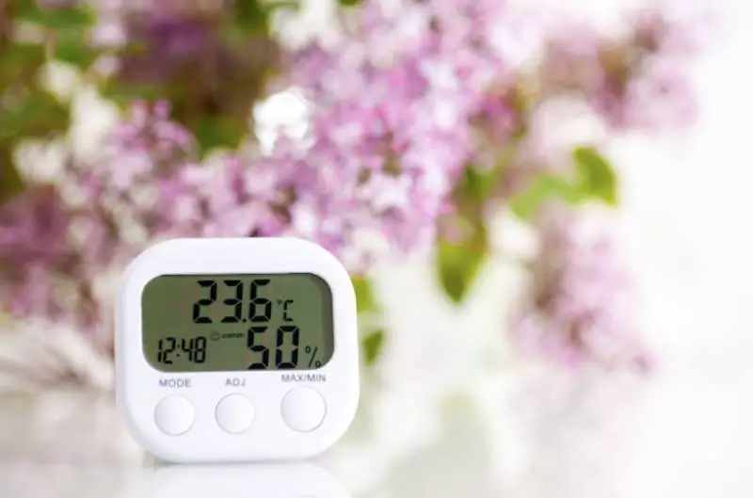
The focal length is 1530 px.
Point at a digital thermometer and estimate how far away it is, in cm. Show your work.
Position in the image: (236, 349)
Opposite edges: (116, 347), (357, 351)
Apparent size = √((357 − 116)² + (351 − 347)²) = 241 px
Physical size ≈ 6.1 cm
Distance = focal length × physical size ÷ apparent size = 1530 × 6.1 ÷ 241 = 38.7 cm
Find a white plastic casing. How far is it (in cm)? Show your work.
Position in the image: (215, 383)
Opposite edges: (117, 355), (358, 361)
Apparent size = √((358 − 117)² + (361 − 355)²) = 241 px
Physical size ≈ 6.0 cm
Distance = focal length × physical size ÷ apparent size = 1530 × 6.0 ÷ 241 = 38.1 cm
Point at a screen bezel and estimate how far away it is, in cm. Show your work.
Position in the image: (244, 276)
Opposite edges: (140, 327), (334, 319)
Apparent size = √((334 − 140)² + (327 − 319)²) = 194 px
Physical size ≈ 5.0 cm
Distance = focal length × physical size ÷ apparent size = 1530 × 5.0 ÷ 194 = 39.4 cm
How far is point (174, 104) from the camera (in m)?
0.513
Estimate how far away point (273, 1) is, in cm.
52.9
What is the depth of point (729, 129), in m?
0.572
